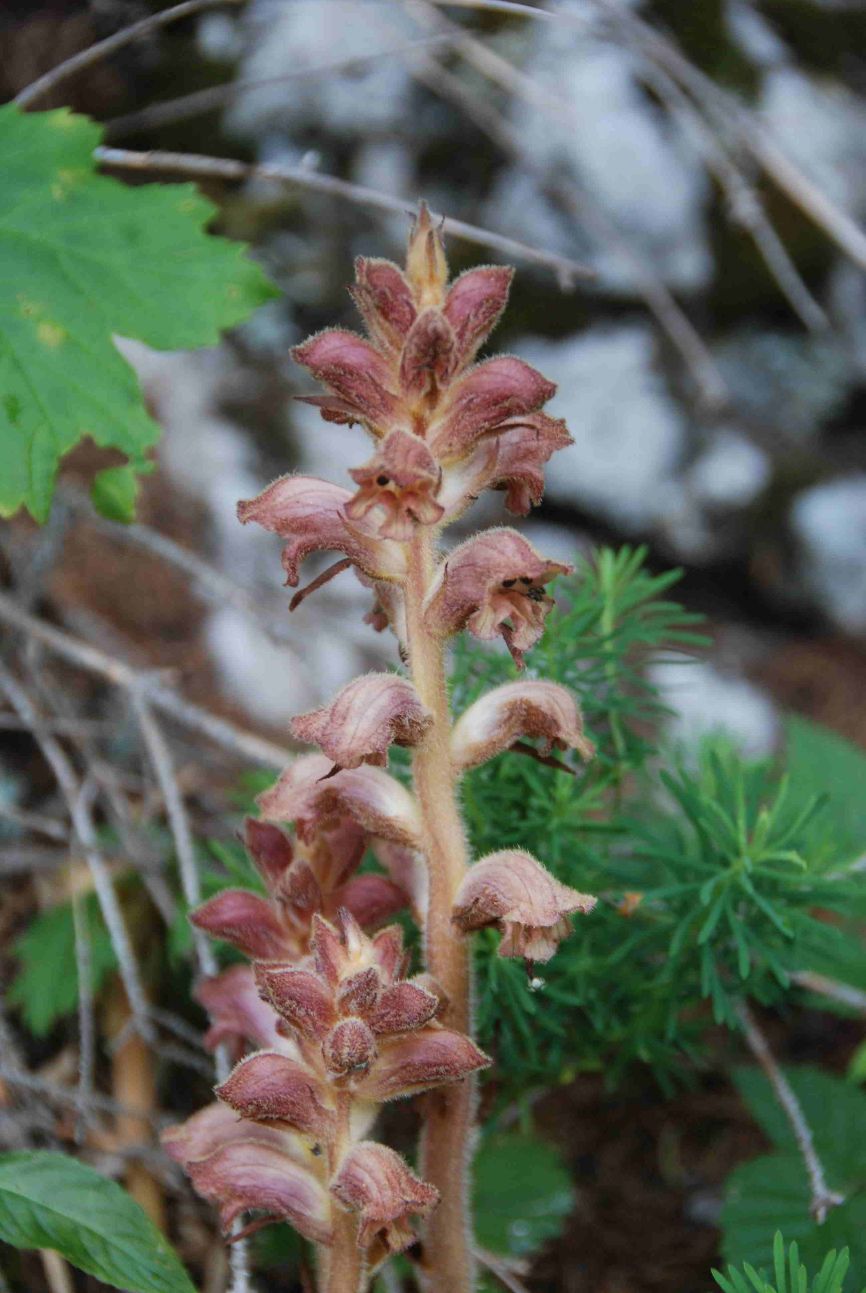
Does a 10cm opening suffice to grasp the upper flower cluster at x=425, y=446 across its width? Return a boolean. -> True
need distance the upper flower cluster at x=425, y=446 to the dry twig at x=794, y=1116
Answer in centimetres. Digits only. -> 12.8
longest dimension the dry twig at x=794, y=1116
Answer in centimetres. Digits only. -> 3.6
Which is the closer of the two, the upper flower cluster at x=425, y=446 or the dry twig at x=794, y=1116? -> upper flower cluster
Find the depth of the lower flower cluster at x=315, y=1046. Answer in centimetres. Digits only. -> 22.2
